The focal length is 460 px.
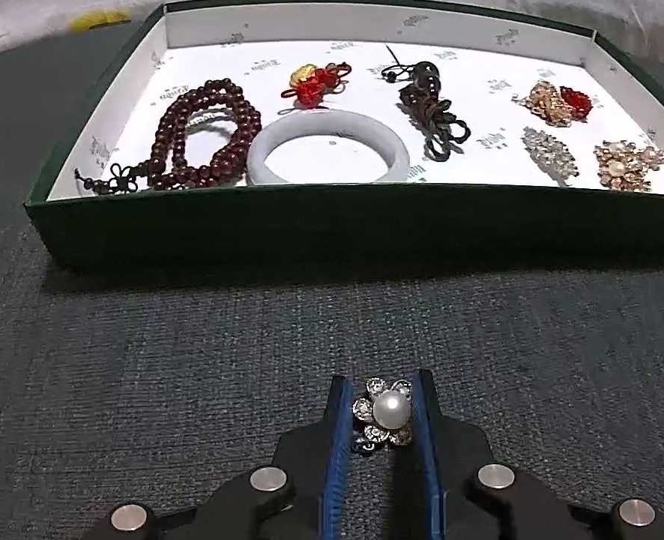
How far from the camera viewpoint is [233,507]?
0.068m

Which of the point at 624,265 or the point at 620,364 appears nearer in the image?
the point at 620,364

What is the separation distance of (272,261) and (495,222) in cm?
7.9

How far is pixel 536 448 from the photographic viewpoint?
0.396 feet

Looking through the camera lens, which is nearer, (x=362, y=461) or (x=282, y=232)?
(x=362, y=461)

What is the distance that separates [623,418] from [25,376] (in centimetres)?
20.3

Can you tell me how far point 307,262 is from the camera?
0.162 m

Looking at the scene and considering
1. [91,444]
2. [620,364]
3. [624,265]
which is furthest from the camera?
[624,265]

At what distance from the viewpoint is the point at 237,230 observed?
0.479 ft

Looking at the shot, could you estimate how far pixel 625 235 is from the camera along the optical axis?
0.163 metres

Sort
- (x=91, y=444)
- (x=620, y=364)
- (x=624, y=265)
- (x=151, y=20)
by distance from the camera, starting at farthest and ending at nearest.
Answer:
1. (x=151, y=20)
2. (x=624, y=265)
3. (x=620, y=364)
4. (x=91, y=444)

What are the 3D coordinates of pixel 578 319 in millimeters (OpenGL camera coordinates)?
(91, -18, -152)

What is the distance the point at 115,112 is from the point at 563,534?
242 mm

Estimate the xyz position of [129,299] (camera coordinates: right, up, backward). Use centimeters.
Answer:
(-7.2, -1.0, -15.2)

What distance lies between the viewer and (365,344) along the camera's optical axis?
14.4cm

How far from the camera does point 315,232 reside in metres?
0.150

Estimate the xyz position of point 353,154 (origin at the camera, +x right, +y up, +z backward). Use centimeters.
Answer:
(0.9, 5.2, -20.5)

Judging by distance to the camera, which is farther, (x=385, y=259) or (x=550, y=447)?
(x=385, y=259)

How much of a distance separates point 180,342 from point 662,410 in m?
0.168

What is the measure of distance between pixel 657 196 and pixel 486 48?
0.685 feet

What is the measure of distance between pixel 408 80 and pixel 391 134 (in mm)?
81

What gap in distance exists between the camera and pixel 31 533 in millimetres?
96

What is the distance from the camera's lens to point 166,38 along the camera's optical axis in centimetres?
27.8
